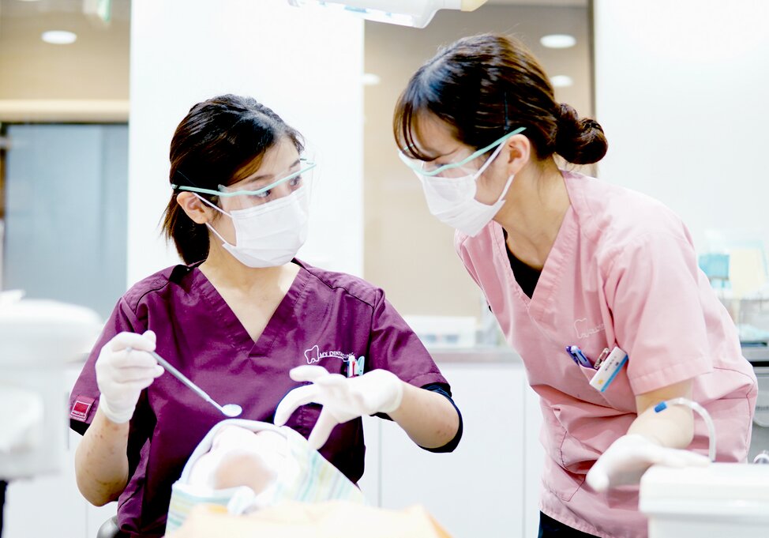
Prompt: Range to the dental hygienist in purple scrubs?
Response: approx. 1.46 m

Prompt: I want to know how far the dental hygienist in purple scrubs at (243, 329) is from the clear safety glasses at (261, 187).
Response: approx. 0.18 m

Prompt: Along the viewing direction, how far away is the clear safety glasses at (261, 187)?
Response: approx. 1.46 m

